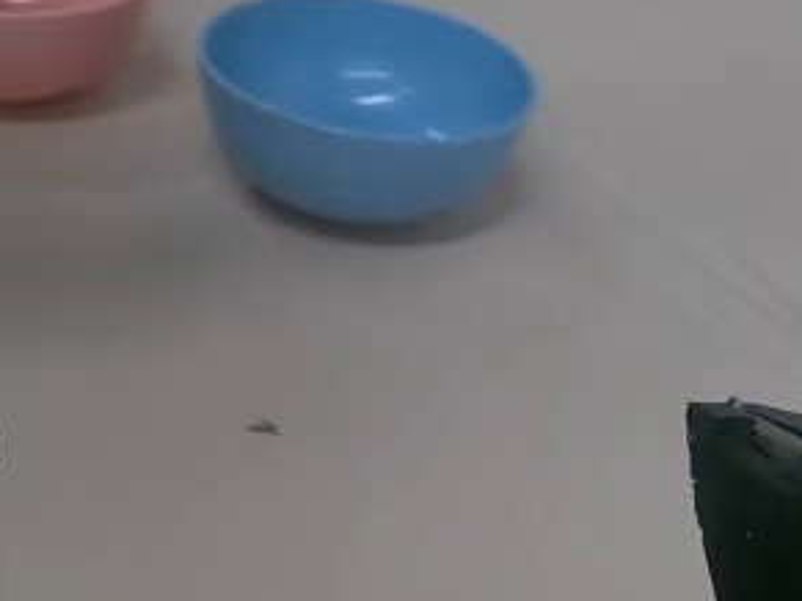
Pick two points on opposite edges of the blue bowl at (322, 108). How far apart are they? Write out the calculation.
Physical size ≈ 12.1 cm
Opposite edges: (208, 108), (530, 108)
Apparent size = 530 − 208 = 322 px
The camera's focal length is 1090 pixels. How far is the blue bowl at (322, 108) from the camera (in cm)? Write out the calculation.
Depth = focal length × physical size / apparent size = 1090 × 12.1 / 322 = 41.0 cm
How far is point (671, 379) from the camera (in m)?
0.354
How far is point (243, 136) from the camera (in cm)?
37.7
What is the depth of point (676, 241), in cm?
42.5
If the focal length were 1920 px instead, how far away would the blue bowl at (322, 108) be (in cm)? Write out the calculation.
Depth = focal length × physical size / apparent size = 1920 × 12.1 / 322 = 72.1 cm
